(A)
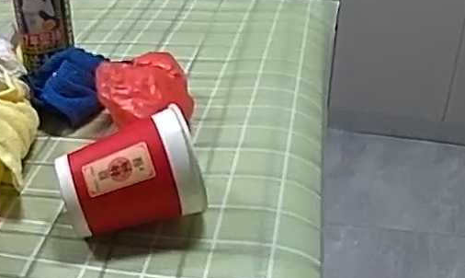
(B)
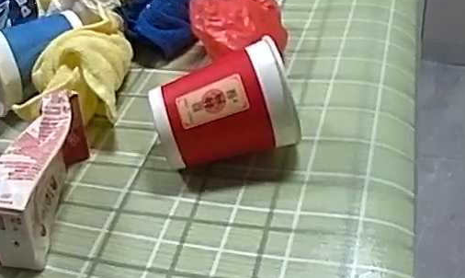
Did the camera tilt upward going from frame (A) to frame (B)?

No.

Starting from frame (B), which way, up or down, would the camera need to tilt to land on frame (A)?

Up.

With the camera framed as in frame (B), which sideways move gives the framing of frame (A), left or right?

Right.

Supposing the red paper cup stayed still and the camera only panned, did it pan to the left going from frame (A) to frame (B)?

Yes.

